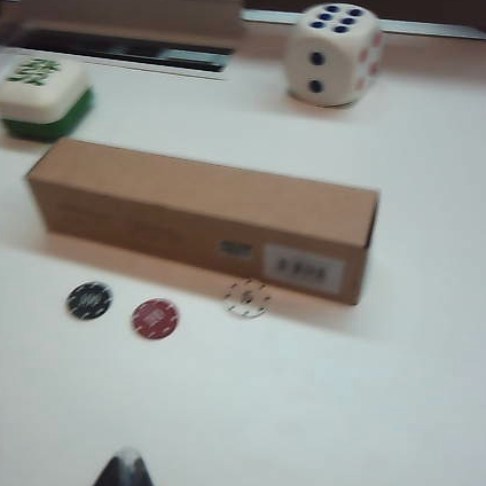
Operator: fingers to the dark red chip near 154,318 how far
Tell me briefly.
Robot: Looks like 13.0 in.
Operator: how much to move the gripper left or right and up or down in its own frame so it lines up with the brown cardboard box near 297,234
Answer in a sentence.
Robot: It's 3.6 in right and 4.1 in down in the gripper's frame.
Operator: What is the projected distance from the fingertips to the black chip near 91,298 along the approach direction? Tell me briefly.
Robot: Around 11.7 in to go.
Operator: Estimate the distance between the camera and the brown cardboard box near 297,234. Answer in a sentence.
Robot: I'd estimate 15.0 in.
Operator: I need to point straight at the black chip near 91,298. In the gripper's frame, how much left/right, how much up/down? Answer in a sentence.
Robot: The in-plane displacement from the gripper axis to the black chip near 91,298 amounts to 2.7 in left and 7.2 in down.
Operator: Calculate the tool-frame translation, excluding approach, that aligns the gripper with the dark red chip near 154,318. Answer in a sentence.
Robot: The sideways and vertical offset from the gripper's axis to the dark red chip near 154,318 is 0.5 in left and 7.2 in down.
